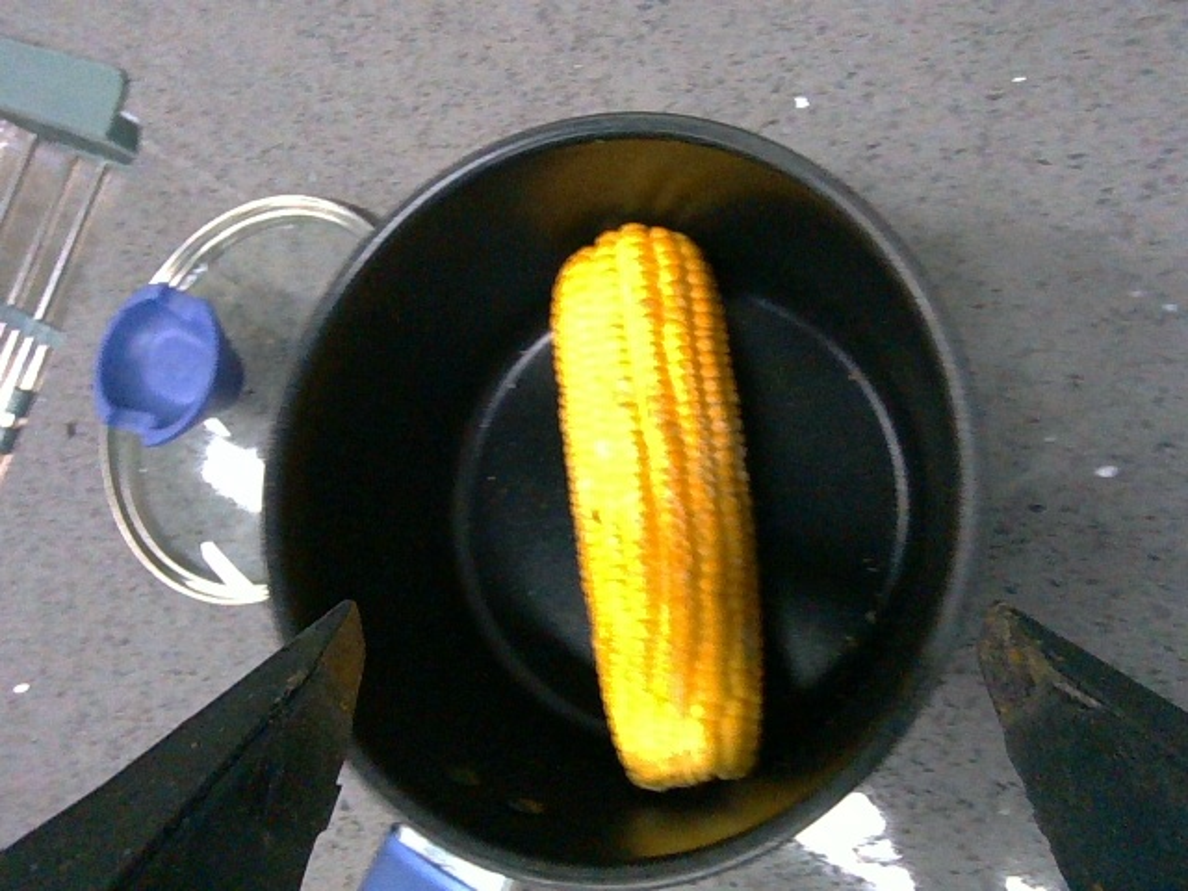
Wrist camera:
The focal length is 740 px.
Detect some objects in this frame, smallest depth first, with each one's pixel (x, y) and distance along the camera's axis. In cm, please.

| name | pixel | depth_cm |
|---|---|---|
| yellow corn cob | [659, 490] | 19.4 |
| black pot | [414, 479] | 25.2 |
| blue plastic object | [166, 362] | 27.3 |

